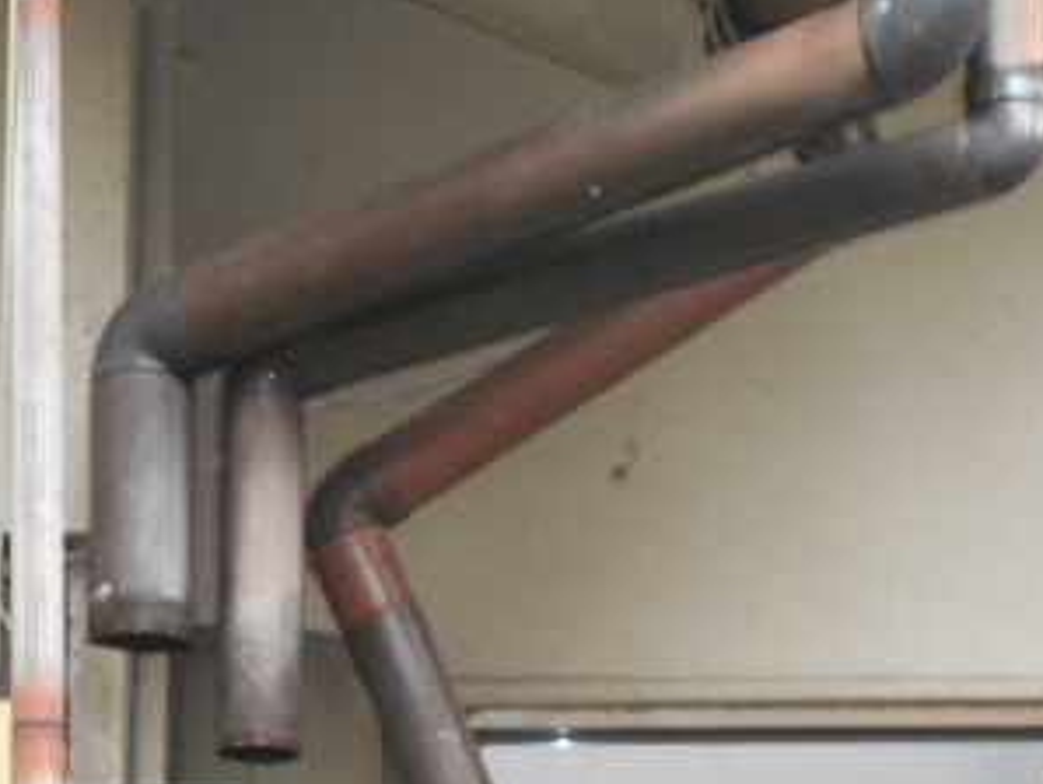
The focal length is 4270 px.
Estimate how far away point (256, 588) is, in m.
3.159
